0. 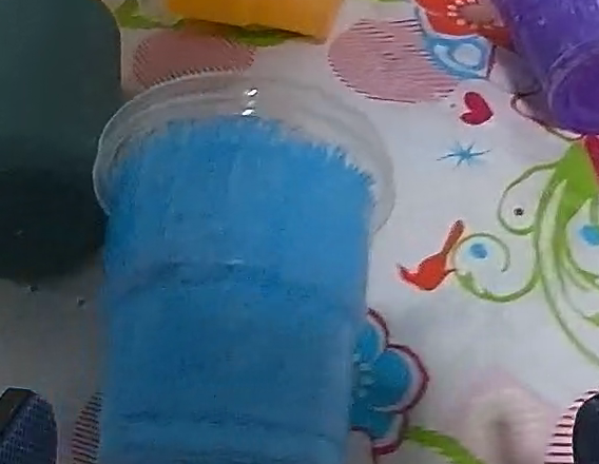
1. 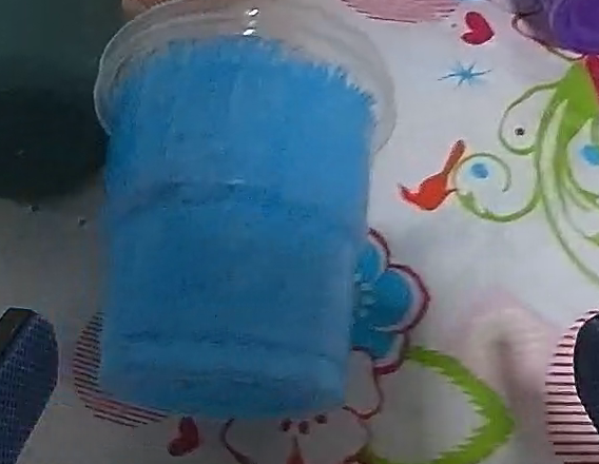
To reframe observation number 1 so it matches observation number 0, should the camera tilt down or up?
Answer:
up
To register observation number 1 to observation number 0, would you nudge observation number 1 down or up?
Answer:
down
